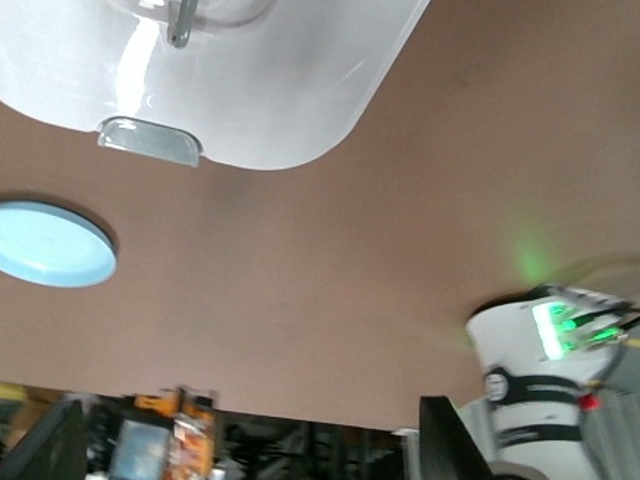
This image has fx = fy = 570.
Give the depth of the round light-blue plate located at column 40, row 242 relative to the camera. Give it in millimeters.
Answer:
740 millimeters
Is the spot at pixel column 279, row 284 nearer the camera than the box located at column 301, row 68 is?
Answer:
no
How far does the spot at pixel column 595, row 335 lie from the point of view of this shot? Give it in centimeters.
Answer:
83 centimeters
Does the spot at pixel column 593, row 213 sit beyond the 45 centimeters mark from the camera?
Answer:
yes
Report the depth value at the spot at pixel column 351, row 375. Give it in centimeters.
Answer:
114 centimeters
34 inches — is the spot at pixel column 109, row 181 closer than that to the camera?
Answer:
yes
